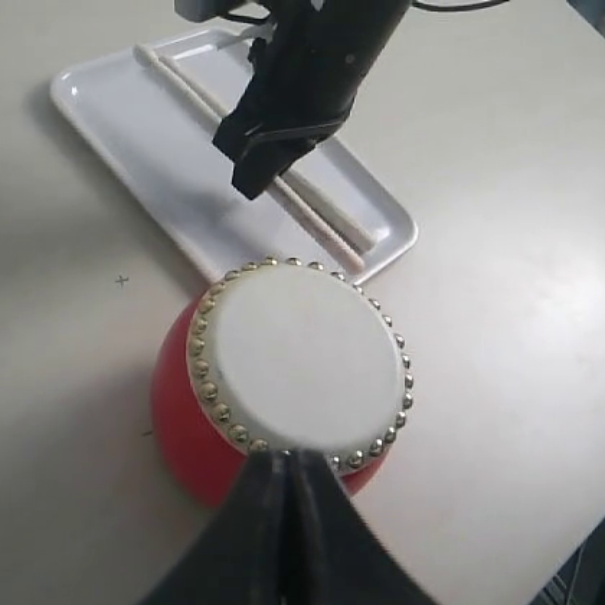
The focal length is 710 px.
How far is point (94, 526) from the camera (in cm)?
38.1
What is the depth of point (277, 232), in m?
0.53
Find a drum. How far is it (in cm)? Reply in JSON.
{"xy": [283, 359], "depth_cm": 34.7}
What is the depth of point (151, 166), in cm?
52.0
